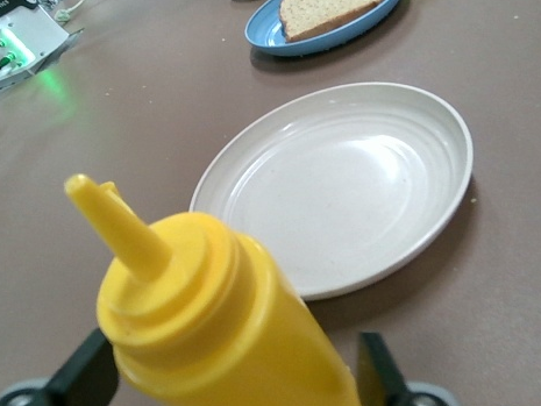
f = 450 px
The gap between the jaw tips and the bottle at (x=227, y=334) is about 69 millimeters.
